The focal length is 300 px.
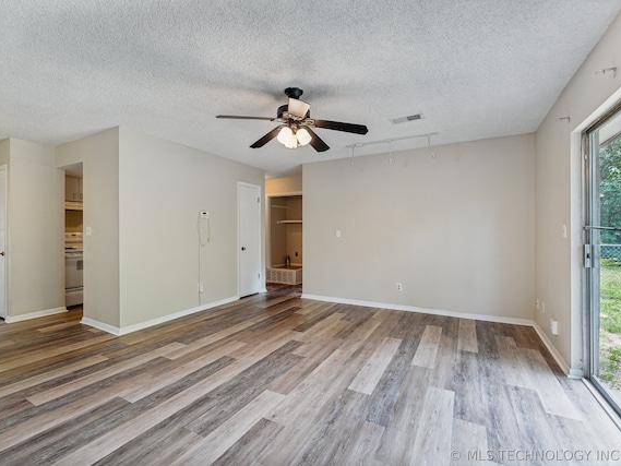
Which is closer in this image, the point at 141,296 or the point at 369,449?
the point at 369,449

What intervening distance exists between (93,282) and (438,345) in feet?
14.2

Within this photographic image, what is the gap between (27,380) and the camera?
2.49m

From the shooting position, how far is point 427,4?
1686mm

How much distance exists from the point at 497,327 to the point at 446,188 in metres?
1.98

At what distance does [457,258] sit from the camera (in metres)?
4.27

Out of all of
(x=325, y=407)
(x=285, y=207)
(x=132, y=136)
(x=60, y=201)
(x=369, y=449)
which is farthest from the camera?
(x=285, y=207)

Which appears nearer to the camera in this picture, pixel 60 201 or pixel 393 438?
pixel 393 438

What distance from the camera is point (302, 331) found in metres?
3.71

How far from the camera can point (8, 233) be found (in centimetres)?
416

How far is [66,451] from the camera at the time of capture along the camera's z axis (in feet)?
5.53

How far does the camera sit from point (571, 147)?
2518mm

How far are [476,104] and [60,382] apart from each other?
454 cm

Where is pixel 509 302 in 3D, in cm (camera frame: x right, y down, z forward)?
(265, 93, 397)

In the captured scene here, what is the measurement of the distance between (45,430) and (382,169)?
15.3 ft

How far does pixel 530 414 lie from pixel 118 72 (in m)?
3.95

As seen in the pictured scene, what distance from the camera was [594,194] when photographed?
238cm

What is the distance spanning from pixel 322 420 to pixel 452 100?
9.89ft

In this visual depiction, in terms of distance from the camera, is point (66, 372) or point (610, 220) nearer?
point (610, 220)

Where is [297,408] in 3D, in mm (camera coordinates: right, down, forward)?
(-93, 1240, 2098)

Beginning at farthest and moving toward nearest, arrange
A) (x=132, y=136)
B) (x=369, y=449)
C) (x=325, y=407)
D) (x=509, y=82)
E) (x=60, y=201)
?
(x=60, y=201)
(x=132, y=136)
(x=509, y=82)
(x=325, y=407)
(x=369, y=449)

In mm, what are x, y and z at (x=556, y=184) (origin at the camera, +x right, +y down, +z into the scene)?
(2411, -472, 2914)

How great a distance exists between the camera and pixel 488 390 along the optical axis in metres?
2.32
